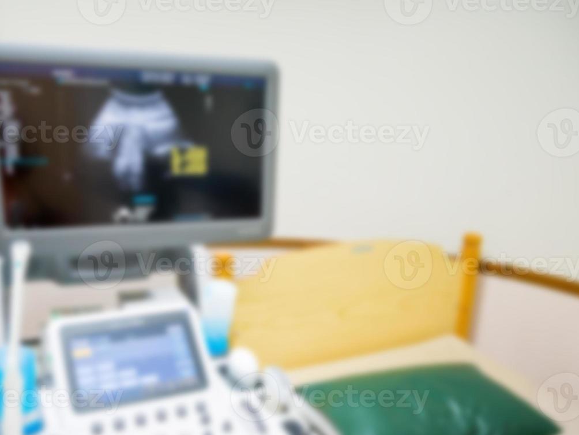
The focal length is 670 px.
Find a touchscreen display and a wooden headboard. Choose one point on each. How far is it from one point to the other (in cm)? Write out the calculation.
Touchscreen display: pixel (131, 360), depth ~ 111.2 cm
Wooden headboard: pixel (356, 300), depth ~ 164.7 cm
Offset in the image plane ~ 46.5 cm
Depth offset = 164.7 - 111.2 = 53.5 cm
Total distance = sqrt(offset in the image plane**2 + depth offset**2) = sqrt(46.5**2 + 53.5**2) = 70.9 cm
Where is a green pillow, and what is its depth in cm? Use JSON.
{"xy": [421, 420], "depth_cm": 127.2}
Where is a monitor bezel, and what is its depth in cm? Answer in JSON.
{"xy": [112, 231], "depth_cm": 118.0}
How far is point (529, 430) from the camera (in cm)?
131.2
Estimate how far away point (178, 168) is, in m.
1.208
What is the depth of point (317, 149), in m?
1.789
